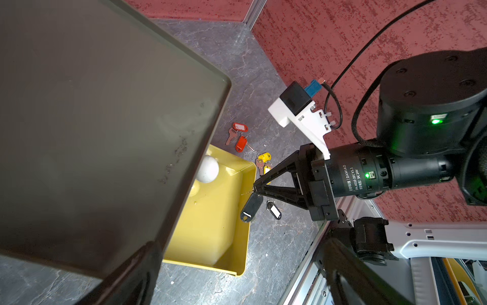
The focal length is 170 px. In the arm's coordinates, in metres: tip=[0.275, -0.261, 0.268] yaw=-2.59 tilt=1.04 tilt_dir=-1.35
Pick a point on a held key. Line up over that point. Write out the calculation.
Held key: at (251, 207)
Where the gripper would land: (169, 248)
Error right in the image ~ 0.093 m
Error up in the image ~ 0.051 m
Image right, in the arm's axes = (cos(yaw), sin(yaw)) = (cos(-2.59), sin(-2.59)) = (-0.852, -0.524)
Image up, in the arm's axes = (-sin(yaw), cos(yaw)) = (0.524, -0.852)
Move = error right * image right + error up * image up = 0.093 * (-0.852, -0.524) + 0.051 * (0.524, -0.852) = (-0.053, -0.092) m
Target = tip + move = (0.275, -0.261) + (-0.053, -0.092) = (0.222, -0.353) m
Length of the move = sqrt((-0.053)**2 + (-0.092)**2) = 0.106 m
Already lined up (within 0.02 m)? 0.106 >= 0.02, so no
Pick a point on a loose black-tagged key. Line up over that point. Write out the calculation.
Loose black-tagged key: at (274, 211)
Where the gripper would land: (169, 248)
Error right in the image ~ 0.236 m
Error up in the image ~ 0.076 m
Image right, in the arm's axes = (cos(yaw), sin(yaw)) = (cos(-2.59), sin(-2.59)) = (-0.852, -0.524)
Image up, in the arm's axes = (-sin(yaw), cos(yaw)) = (0.524, -0.852)
Move = error right * image right + error up * image up = 0.236 * (-0.852, -0.524) + 0.076 * (0.524, -0.852) = (-0.161, -0.188) m
Target = tip + move = (0.275, -0.261) + (-0.161, -0.188) = (0.114, -0.449) m
Length of the move = sqrt((-0.161)**2 + (-0.188)**2) = 0.248 m
Already lined up (within 0.02 m)? 0.248 >= 0.02, so no
